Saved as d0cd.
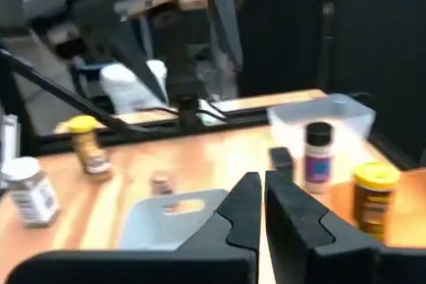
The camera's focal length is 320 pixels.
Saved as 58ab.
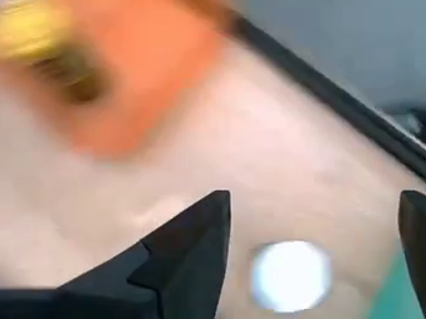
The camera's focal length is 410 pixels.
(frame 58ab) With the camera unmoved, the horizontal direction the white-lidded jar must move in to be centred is left.
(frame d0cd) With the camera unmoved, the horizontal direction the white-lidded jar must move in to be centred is right.
